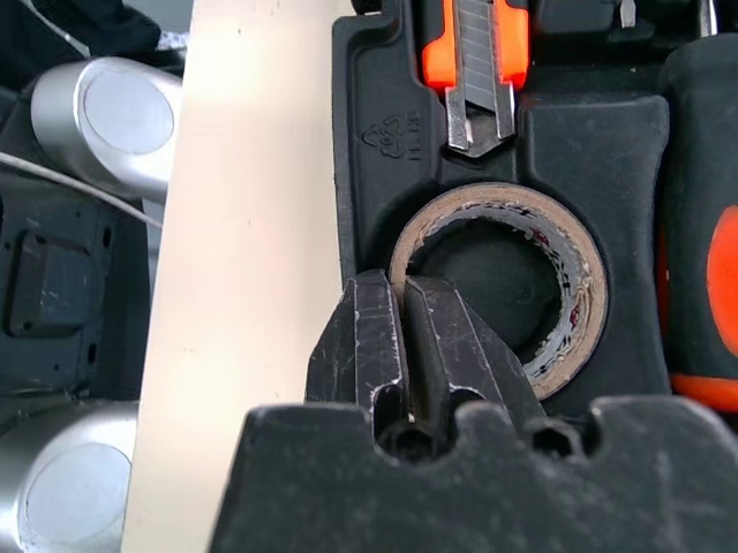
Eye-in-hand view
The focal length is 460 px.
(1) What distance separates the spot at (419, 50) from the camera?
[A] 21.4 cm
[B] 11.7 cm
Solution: B
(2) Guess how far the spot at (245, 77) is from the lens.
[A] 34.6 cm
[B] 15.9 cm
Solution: B
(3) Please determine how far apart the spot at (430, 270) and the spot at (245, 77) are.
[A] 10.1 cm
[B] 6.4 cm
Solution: A
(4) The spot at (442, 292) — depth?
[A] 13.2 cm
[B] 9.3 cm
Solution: B
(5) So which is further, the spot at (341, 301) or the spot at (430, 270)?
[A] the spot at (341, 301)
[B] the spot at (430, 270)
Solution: B
